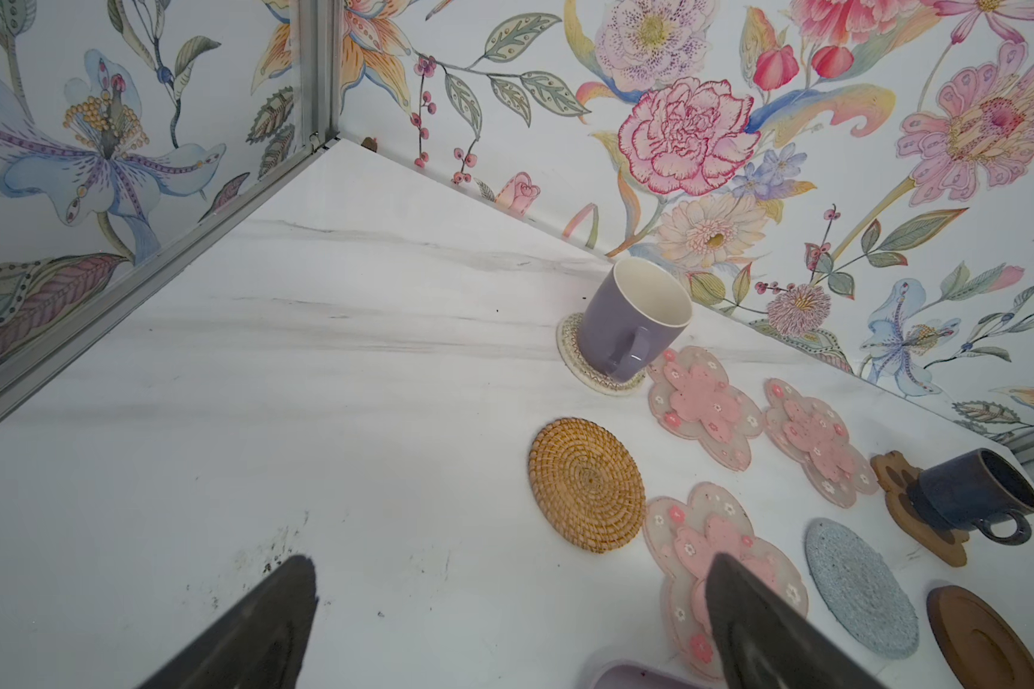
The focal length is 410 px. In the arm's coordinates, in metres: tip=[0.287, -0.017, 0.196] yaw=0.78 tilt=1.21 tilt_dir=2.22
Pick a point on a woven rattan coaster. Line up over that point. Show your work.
Woven rattan coaster: pixel (583, 468)
Going straight down, the gripper lands at: (398, 672)
Offset right in the picture ≈ 0.132 m
Offset up in the picture ≈ 0.132 m
Picture right, in the arm's axes = (cos(yaw), sin(yaw)) = (cos(0.78), sin(0.78)) = (0.711, 0.703)
Picture up, in the arm's axes = (-sin(yaw), cos(yaw)) = (-0.703, 0.711)
Move = offset right × picture right + offset up × picture up = 0.132 × (0.711, 0.703) + 0.132 × (-0.703, 0.711) = (0.001, 0.187) m
Target = tip + move = (0.287, -0.017) + (0.001, 0.187) = (0.288, 0.170) m
Length of the move = √(0.001² + 0.187²) = 0.187 m
Lined up before moving (within 0.02 m)? 0.187 ≥ 0.02, so no
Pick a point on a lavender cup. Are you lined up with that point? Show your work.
Lavender cup: pixel (639, 313)
Going straight down, the gripper lands at: (398, 672)
Offset right in the picture ≈ 0.153 m
Offset up in the picture ≈ 0.227 m
Picture right, in the arm's axes = (cos(yaw), sin(yaw)) = (cos(0.78), sin(0.78)) = (0.711, 0.703)
Picture up, in the arm's axes = (-sin(yaw), cos(yaw)) = (-0.703, 0.711)
Move = offset right × picture right + offset up × picture up = 0.153 × (0.711, 0.703) + 0.227 × (-0.703, 0.711) = (-0.051, 0.269) m
Target = tip + move = (0.287, -0.017) + (-0.051, 0.269) = (0.236, 0.252) m
Length of the move = √((-0.051)² + 0.269²) = 0.274 m
Lined up (within 0.02 m)? 0.274 ≥ 0.02, so no
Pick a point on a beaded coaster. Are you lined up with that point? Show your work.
Beaded coaster: pixel (583, 370)
Going straight down, the gripper lands at: (398, 672)
Offset right in the picture ≈ 0.145 m
Offset up in the picture ≈ 0.233 m
Picture right, in the arm's axes = (cos(yaw), sin(yaw)) = (cos(0.78), sin(0.78)) = (0.711, 0.703)
Picture up, in the arm's axes = (-sin(yaw), cos(yaw)) = (-0.703, 0.711)
Move = offset right × picture right + offset up × picture up = 0.145 × (0.711, 0.703) + 0.233 × (-0.703, 0.711) = (-0.061, 0.268) m
Target = tip + move = (0.287, -0.017) + (-0.061, 0.268) = (0.226, 0.251) m
Length of the move = √((-0.061)² + 0.268²) = 0.275 m
Lined up (within 0.02 m)? 0.275 ≥ 0.02, so no
